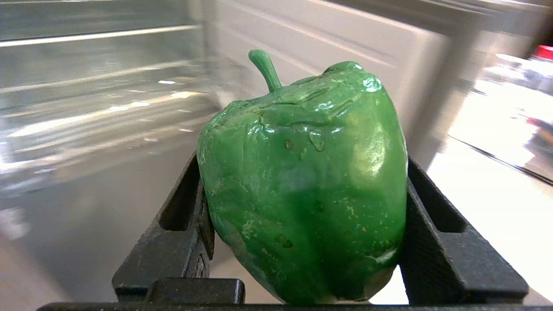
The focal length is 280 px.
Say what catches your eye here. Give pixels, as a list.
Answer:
- glossy green bell pepper (306,185)

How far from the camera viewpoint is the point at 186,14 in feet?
2.118
